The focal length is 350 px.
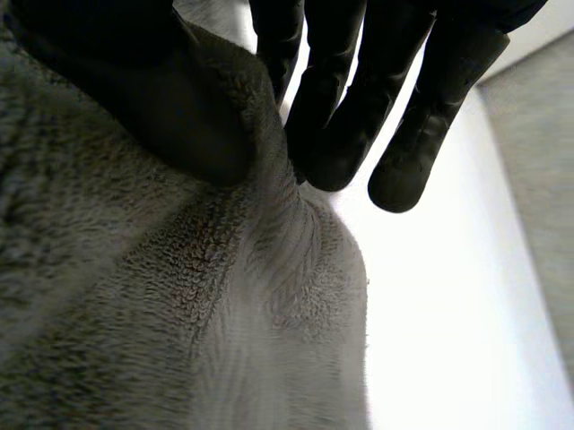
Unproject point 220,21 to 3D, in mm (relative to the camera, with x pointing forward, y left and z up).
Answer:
(220, 40, 120)

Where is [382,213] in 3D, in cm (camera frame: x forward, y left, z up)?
(27.8, -7.8, -0.1)

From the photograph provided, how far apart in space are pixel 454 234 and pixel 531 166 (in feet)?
1.245

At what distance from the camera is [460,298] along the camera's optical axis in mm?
321

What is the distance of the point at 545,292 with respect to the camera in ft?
1.723

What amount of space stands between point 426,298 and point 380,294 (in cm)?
6.3

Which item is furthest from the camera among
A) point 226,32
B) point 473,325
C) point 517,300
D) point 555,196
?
point 555,196

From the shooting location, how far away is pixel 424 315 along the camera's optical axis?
269 mm

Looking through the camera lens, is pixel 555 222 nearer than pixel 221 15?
No

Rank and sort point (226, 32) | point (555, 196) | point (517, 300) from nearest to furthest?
point (226, 32) < point (517, 300) < point (555, 196)

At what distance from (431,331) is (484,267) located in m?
0.172

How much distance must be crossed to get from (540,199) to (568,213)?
0.159ft

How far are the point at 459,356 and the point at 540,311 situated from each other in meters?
0.298

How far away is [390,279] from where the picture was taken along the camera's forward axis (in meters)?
0.253

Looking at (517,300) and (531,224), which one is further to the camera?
(531,224)

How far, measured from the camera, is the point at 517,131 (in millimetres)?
665

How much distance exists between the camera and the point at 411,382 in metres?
0.230

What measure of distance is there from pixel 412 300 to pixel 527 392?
213mm

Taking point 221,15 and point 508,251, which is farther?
point 508,251

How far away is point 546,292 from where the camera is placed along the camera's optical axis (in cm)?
52.5

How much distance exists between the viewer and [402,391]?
0.728 ft

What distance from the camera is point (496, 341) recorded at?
1.133 ft

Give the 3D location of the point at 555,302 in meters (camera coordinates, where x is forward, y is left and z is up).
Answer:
(0.512, -0.398, -0.132)
